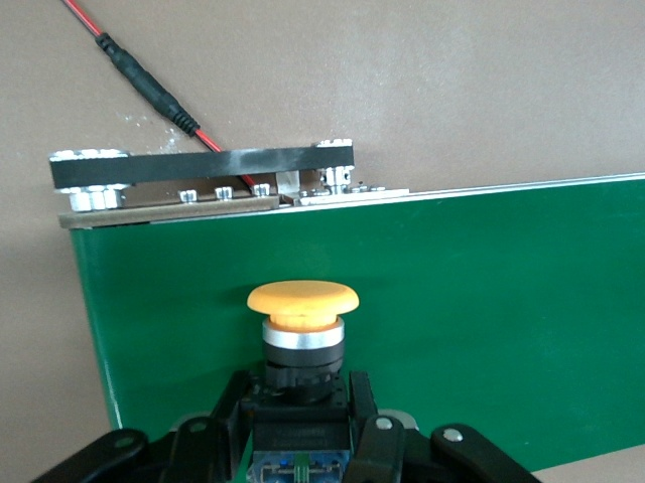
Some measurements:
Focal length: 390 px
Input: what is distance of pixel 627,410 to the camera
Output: Around 20.8 centimetres
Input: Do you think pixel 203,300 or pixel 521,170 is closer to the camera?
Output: Pixel 203,300
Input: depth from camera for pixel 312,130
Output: Around 21.9 centimetres
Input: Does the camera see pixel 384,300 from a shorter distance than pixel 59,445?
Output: Yep
